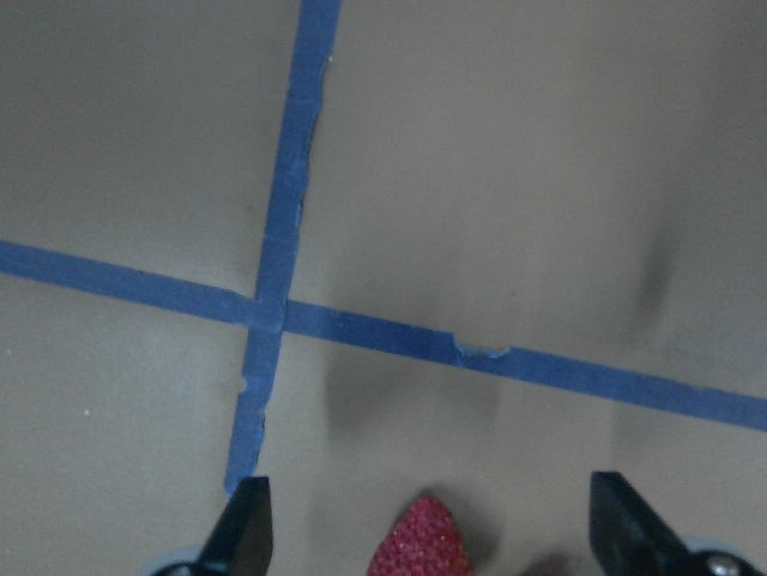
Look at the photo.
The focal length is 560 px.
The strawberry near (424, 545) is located 1.5 cm from the end effector's fingertips.
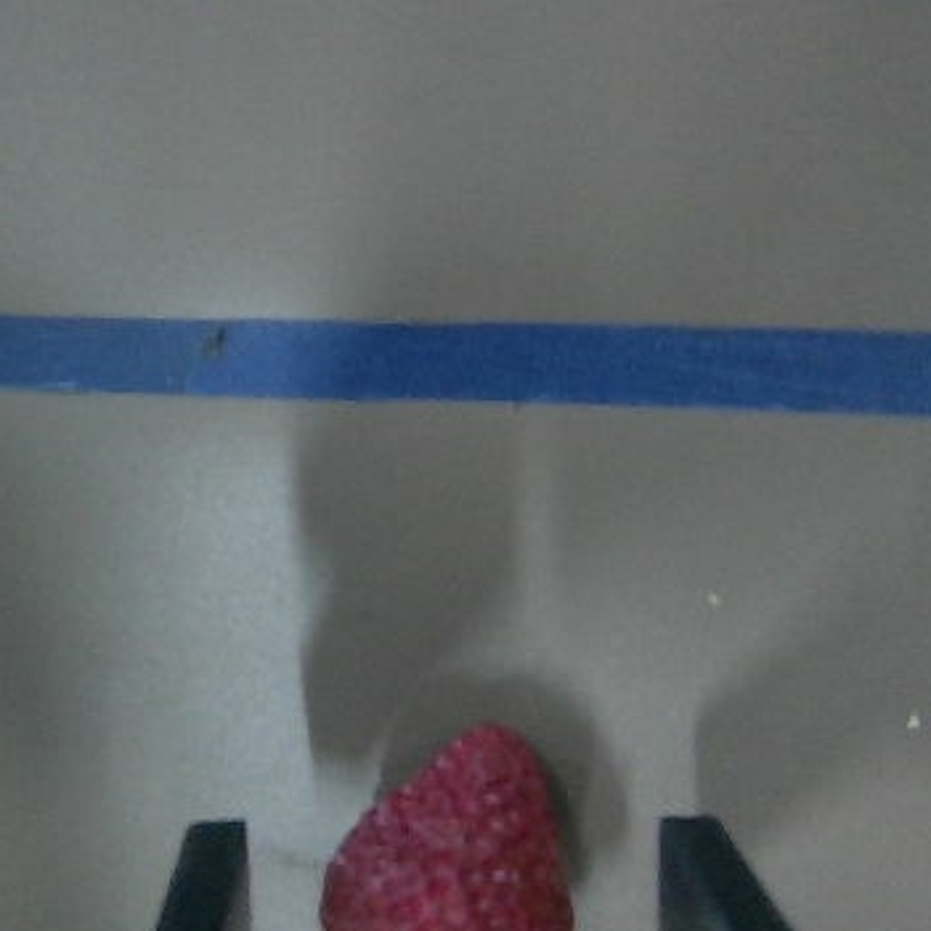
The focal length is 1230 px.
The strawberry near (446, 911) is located 2.4 cm from the end effector's fingertips.
